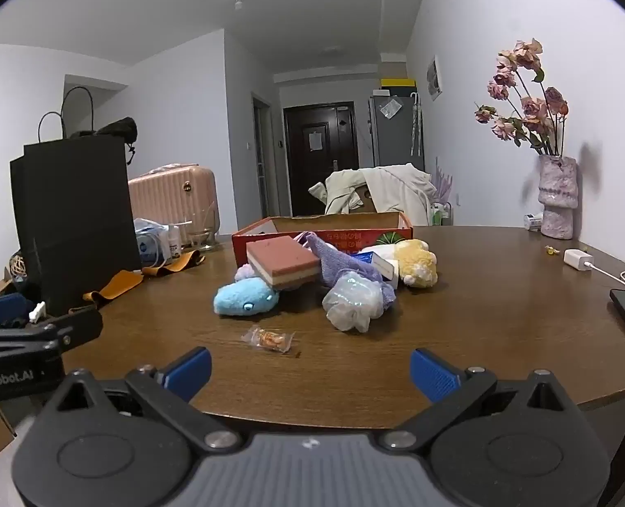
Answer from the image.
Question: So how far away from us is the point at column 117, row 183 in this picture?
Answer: It's 55.1 centimetres away.

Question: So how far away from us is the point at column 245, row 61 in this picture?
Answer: It's 320.5 centimetres away.

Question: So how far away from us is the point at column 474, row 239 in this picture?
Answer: It's 69.2 centimetres away.

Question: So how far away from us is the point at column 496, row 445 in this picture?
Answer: It's 4.4 centimetres away.

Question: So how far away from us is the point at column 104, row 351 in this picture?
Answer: It's 30.1 centimetres away.

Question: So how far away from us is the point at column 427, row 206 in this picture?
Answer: It's 131.5 centimetres away.

